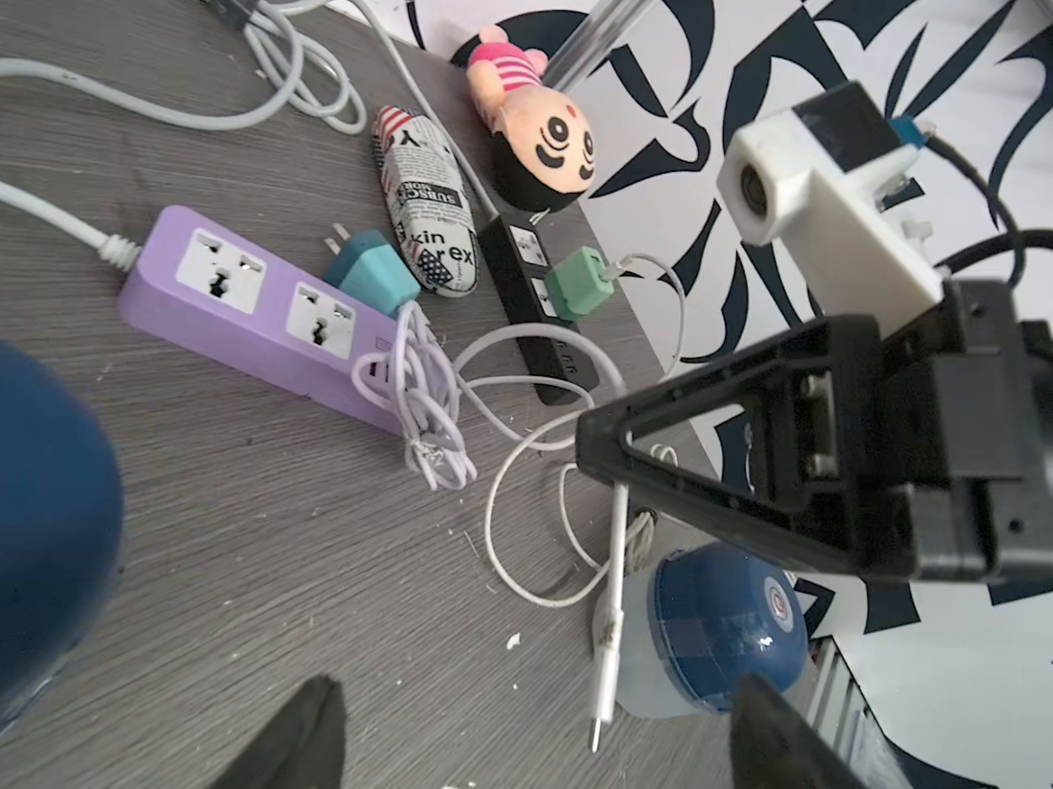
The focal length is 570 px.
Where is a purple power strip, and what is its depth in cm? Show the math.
Pixel: (214, 295)
Edges: (254, 376), (300, 270)
Span in the image = sqrt((300 - 254)^2 + (376 - 270)^2) = 116 px
True span: about 5.6 cm
Distance from the camera = focal length * true span / span in the image = 570 * 5.6 / 116 = 27.5 cm
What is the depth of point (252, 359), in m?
0.272
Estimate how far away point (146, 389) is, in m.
0.246
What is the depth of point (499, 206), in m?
0.554
